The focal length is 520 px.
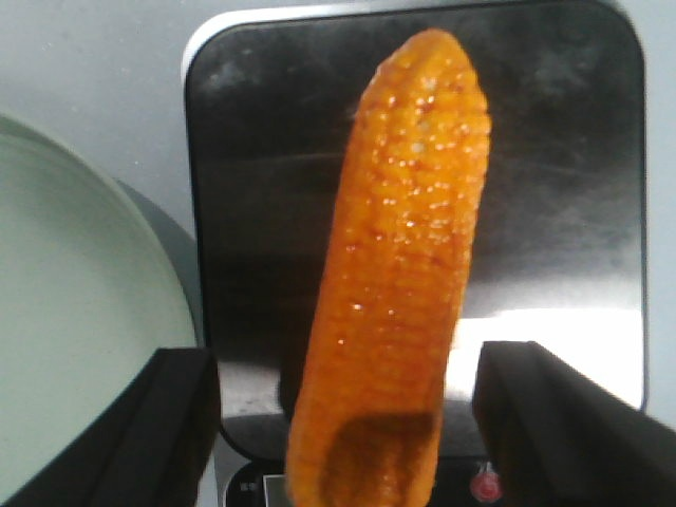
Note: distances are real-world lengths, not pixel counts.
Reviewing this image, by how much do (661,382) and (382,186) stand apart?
152 millimetres

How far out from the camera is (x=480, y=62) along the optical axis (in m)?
0.15

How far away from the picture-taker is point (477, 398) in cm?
11.4

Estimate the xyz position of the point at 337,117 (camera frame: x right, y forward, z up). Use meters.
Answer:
(0.001, 0.158, 0.037)

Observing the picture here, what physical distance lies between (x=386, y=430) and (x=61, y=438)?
0.15 m

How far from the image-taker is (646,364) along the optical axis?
0.16m

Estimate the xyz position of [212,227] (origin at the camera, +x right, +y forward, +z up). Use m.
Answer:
(-0.038, 0.163, 0.004)

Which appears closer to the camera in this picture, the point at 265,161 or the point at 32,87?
the point at 265,161

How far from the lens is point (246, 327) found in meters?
0.17

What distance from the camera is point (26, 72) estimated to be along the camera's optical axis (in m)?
0.20

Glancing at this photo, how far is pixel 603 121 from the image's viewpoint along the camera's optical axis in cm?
15.4

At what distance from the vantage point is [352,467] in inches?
4.96

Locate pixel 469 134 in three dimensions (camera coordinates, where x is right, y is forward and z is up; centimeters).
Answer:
(3.2, 12.3, 2.5)

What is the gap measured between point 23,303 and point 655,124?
0.806 feet

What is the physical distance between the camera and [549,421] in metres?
0.09

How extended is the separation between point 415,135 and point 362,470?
0.265 feet

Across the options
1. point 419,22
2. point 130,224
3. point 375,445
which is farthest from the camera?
point 130,224

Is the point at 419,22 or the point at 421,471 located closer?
the point at 421,471

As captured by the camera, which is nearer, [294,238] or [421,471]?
[421,471]

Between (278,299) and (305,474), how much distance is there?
0.177 feet

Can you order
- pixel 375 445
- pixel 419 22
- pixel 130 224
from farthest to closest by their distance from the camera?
1. pixel 130 224
2. pixel 419 22
3. pixel 375 445

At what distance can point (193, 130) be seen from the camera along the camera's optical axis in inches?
6.32

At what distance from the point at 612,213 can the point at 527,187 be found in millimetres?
26
